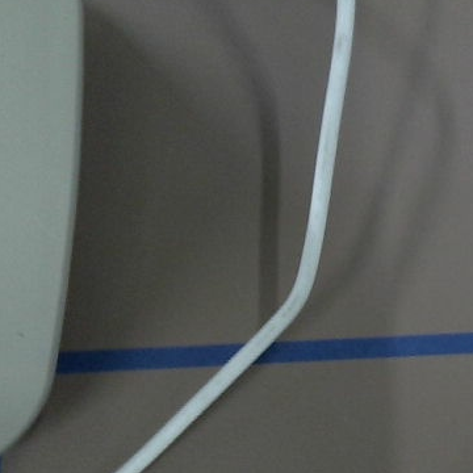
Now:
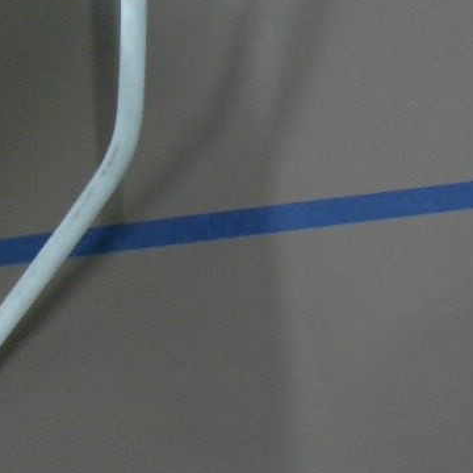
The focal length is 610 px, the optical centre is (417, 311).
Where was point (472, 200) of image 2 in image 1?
out of view
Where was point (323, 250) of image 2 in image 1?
[429, 374]
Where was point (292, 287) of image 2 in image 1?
[403, 401]
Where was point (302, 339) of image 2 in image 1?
[409, 443]
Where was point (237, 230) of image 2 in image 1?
[363, 353]
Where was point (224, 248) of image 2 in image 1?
[353, 367]
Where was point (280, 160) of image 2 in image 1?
[400, 302]
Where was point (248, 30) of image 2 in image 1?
[381, 199]
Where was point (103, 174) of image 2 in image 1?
[279, 313]
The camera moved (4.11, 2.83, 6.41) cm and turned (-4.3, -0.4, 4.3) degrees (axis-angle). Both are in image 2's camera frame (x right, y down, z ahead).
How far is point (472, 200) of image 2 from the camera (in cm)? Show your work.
Same point in image 1: out of view, so can't triangulate
Depth ≈ 21.3 cm
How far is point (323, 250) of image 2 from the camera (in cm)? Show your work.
Same point in image 1: (429, 374)
Lens distortion: small
Without the rotation = (429, 374) rotated by (4.3, 0.4, -4.3) degrees = (436, 327)
Parallax in x = 436 − 323 = 113 px
Pixels from centre = 436 − 417 = 19 px
Depth = (focal length × move right − pixels from centre × move ahead) ÷ parallax = (610 × 4.11 − 19 × 6.41) ÷ 113 = (2507.1 − 121.79) ÷ 113 = 2385.31 ÷ 113 = 21.1 cm
